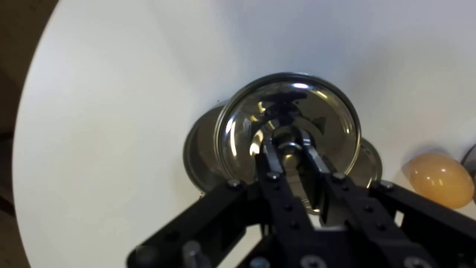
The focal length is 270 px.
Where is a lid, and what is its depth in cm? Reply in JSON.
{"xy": [288, 99], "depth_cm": 18.6}
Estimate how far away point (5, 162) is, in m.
1.270
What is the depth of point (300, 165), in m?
0.165
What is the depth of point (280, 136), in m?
0.176
